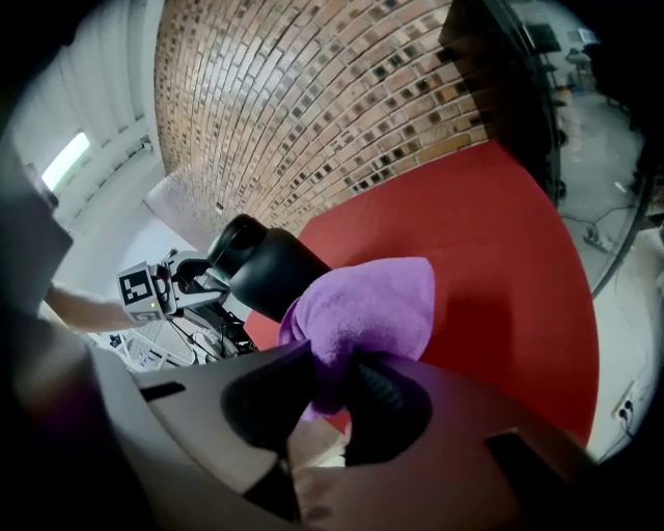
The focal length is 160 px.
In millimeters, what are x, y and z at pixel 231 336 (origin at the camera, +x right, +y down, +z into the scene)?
(-584, 440, 790)

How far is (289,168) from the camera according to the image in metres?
0.85

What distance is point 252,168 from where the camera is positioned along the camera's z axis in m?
0.94

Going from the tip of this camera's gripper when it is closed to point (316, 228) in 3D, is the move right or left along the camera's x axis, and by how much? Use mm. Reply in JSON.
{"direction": "left", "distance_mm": 49}

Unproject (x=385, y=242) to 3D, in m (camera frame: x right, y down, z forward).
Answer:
(0.111, -0.041, 0.302)

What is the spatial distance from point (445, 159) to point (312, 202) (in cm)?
84.7

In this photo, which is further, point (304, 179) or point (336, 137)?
point (304, 179)

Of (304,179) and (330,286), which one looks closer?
(330,286)

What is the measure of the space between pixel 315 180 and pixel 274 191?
1.293 feet

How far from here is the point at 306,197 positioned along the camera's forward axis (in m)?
1.01

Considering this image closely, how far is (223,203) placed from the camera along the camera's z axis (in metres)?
1.51

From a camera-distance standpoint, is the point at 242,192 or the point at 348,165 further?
the point at 242,192

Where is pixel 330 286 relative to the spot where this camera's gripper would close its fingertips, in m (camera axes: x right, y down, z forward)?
(0.007, -0.036, 0.004)

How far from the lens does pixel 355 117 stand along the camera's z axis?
50.3cm

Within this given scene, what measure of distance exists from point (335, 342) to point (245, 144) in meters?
1.19

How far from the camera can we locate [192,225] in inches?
111.42

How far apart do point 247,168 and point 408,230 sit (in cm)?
119.4

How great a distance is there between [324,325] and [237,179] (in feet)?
4.80

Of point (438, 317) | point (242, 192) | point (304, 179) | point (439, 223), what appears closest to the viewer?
point (438, 317)

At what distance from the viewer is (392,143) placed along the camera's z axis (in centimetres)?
54.0

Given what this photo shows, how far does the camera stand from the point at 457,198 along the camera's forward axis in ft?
0.75

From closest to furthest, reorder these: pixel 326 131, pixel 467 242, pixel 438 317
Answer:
pixel 438 317, pixel 467 242, pixel 326 131

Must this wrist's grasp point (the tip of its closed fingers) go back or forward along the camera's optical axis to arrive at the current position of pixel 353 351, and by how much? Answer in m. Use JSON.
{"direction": "back", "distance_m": 0.023}

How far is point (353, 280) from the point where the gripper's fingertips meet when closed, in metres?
0.05

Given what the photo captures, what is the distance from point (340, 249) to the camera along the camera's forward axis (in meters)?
0.41

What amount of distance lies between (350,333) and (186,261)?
332 mm

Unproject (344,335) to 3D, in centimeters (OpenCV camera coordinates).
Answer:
(0.9, 4.3, 8.7)
